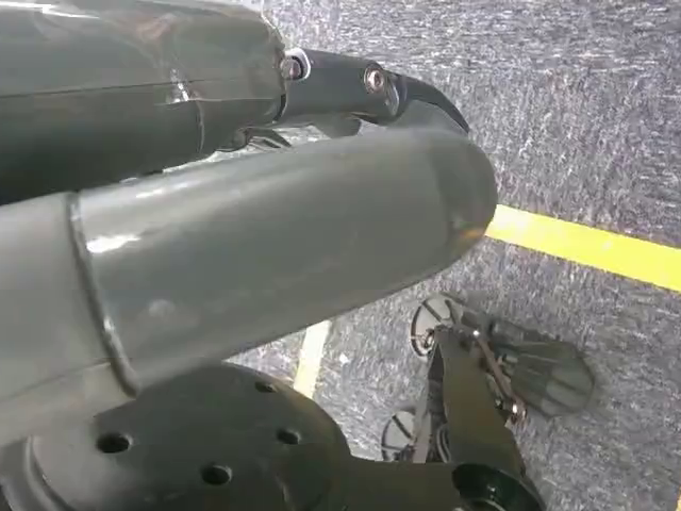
What is the Euclidean distance between the spot at pixel (529, 135) and the spot at pixel (278, 416)? Give it in mm. Reply in plain English. -> The direct distance between the spot at pixel (529, 135) and the spot at pixel (278, 416) works out to 535 millimeters.
How far away does the spot at pixel (136, 465) sit from the point where this was shot? Give it in mm. Reply in plain English. -> In camera coordinates, the spot at pixel (136, 465) has a depth of 132 millimeters.
Range to the spot at pixel (529, 135)? Give it in mm. Reply in plain English. -> The depth of the spot at pixel (529, 135) is 583 millimeters.
Depth-wise, which is further back, the spot at pixel (278, 416) or the spot at pixel (511, 116)? Reply in plain English. -> Measured from the camera, the farther of the spot at pixel (278, 416) and the spot at pixel (511, 116) is the spot at pixel (511, 116).
What distance separates the spot at pixel (571, 445) from the camera? Give it in mm. Reply in plain English. -> The range from the camera to the spot at pixel (571, 445) is 550 millimeters.
How far does the spot at pixel (571, 445) sit from the spot at pixel (511, 116)? Give it in mm. Reply in plain English. -> The spot at pixel (511, 116) and the spot at pixel (571, 445) are 421 millimeters apart.
Please report the distance between the lens and the spot at pixel (626, 336). Give it in mm. Reply in plain English. -> The spot at pixel (626, 336) has a depth from the camera of 515 millimeters.
